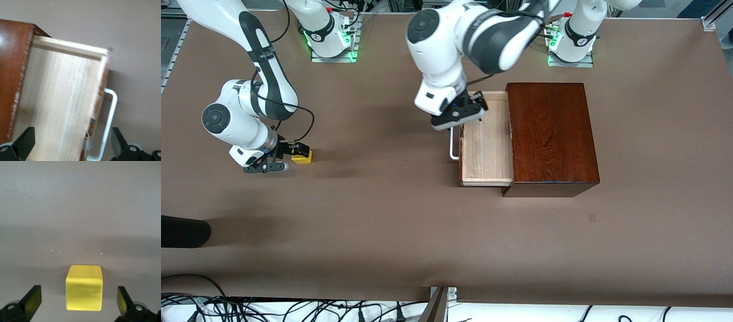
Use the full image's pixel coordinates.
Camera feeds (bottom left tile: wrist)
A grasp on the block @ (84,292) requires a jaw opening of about 4.8 centimeters.
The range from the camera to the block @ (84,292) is 16.8 centimeters.
